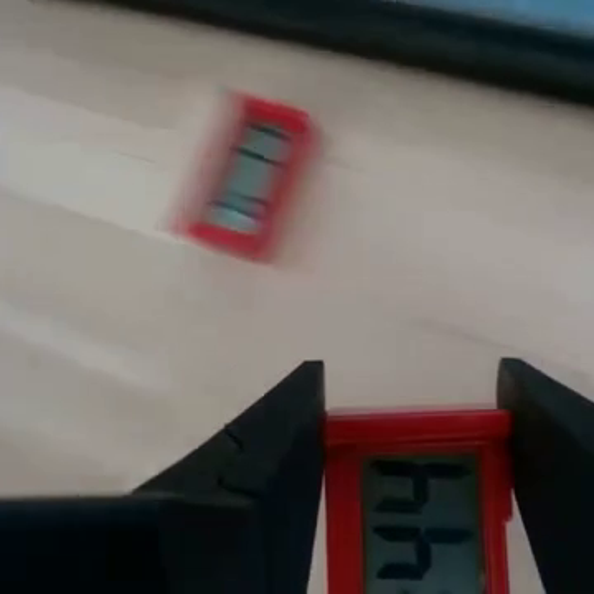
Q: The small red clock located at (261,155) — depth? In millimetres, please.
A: 240
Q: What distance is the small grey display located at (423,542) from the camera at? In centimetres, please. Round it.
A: 9
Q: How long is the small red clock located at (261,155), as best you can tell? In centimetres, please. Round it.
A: 7
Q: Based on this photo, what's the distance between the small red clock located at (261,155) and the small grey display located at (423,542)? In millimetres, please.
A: 189
